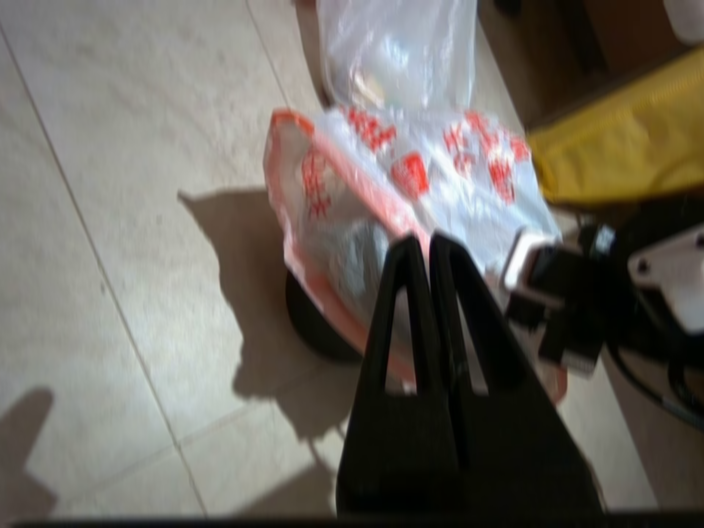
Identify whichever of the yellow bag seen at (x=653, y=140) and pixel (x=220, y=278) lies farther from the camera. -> The yellow bag seen at (x=653, y=140).
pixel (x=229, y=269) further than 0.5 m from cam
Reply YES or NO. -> YES.
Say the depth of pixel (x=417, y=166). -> Roughly 0.405 m.
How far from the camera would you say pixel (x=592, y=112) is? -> Roughly 0.842 m.
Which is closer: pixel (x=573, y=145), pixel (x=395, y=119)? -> Pixel (x=395, y=119).
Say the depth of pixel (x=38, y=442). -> Roughly 0.483 m.
